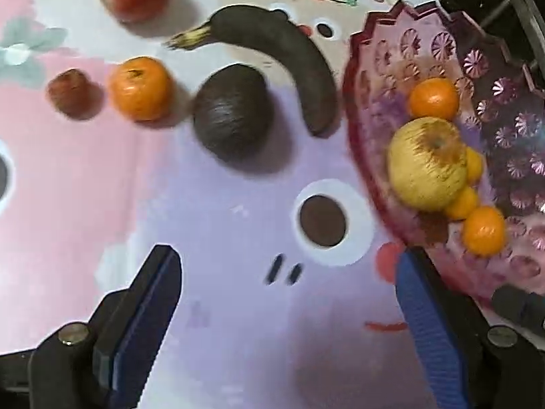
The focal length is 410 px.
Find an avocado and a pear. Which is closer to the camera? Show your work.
Avocado: pixel (232, 105), depth ≈ 25.6 cm
Pear: pixel (425, 156), depth ≈ 28.2 cm
Comparison: 25.6 < 28.2
Answer: avocado
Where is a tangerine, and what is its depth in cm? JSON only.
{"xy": [143, 87], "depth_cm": 25.8}
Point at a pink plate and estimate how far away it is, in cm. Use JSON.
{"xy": [406, 45], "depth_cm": 34.8}
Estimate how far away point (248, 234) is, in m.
0.277
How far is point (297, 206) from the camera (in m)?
0.298
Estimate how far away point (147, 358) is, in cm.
8.4
